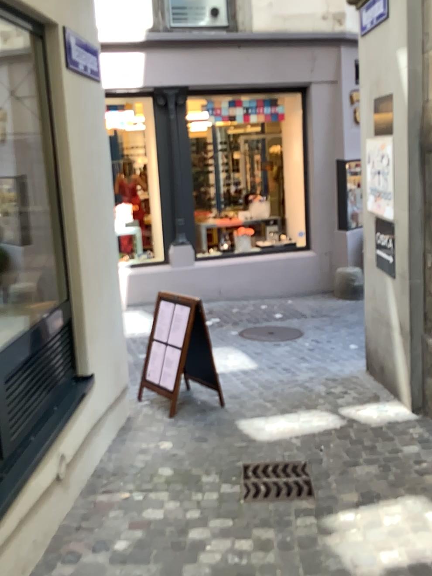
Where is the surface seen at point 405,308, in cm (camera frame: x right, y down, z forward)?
(129, 14, 465)

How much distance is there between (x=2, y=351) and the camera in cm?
277

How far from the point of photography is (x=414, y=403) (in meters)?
4.63

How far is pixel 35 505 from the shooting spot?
2.96 m

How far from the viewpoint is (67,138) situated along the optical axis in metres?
3.68

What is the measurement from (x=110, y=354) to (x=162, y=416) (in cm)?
66

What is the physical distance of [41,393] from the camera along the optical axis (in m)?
3.26

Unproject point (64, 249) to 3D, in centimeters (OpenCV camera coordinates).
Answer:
(-81, -21, 373)

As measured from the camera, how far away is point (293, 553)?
2926 millimetres

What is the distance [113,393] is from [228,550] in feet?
5.98

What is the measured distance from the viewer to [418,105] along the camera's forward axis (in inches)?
167

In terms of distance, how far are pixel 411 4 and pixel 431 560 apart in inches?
127

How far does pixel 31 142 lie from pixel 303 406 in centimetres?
265

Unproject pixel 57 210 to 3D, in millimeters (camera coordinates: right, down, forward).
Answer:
(-838, -412, 3689)

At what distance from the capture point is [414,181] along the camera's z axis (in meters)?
4.39

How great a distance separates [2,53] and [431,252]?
106 inches

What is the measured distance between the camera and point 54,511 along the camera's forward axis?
126 inches
